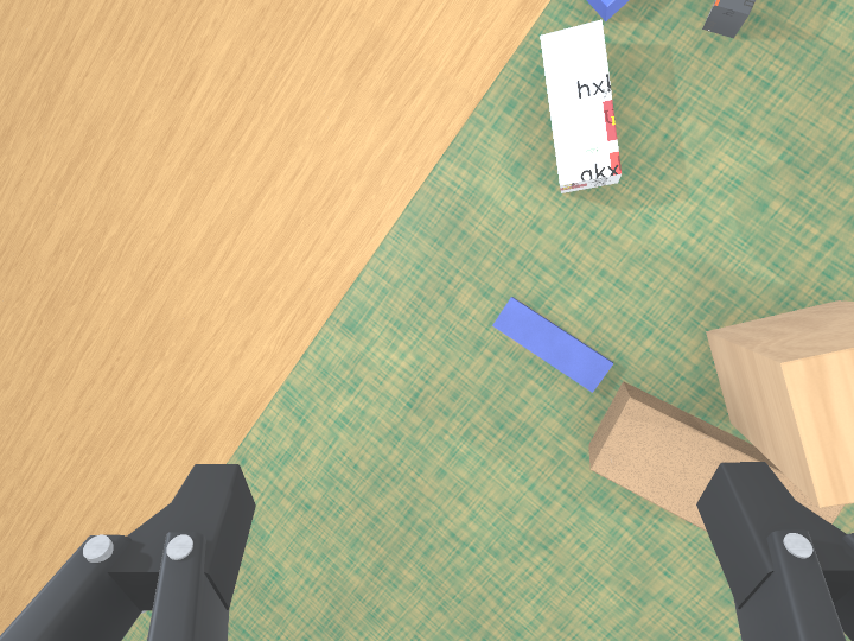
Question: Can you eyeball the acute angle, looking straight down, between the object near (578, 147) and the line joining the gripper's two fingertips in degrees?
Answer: 82

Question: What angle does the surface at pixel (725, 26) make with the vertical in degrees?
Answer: 0

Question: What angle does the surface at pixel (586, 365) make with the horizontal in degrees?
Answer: 0

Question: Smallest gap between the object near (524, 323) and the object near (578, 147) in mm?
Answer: 83

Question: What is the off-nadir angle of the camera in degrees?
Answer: 16

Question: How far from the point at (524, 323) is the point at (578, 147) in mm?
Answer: 128

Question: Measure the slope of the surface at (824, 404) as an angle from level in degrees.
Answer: 0

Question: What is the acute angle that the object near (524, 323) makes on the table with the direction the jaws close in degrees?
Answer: 33

